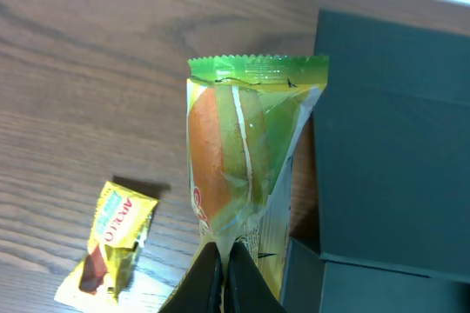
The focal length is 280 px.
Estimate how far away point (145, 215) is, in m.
0.247
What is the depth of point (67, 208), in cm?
26.8
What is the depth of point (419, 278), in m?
0.275
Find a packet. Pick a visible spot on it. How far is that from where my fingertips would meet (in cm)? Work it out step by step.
Where the fingertips would meet: at (220, 256), depth ~ 9.5 cm
Packet: at (88, 291), depth ~ 23.7 cm
Forward = object depth - fingertip depth = 23.7 - 9.5 = 14.2 cm
Right of the fingertips ~ -11.3 cm
Down from the fingertips ~ 8.1 cm
Total distance = sqrt(forward**2 + right**2 + down**2) = sqrt(14.2**2 + (-11.3)**2 + 8.1**2) = 19.9 cm
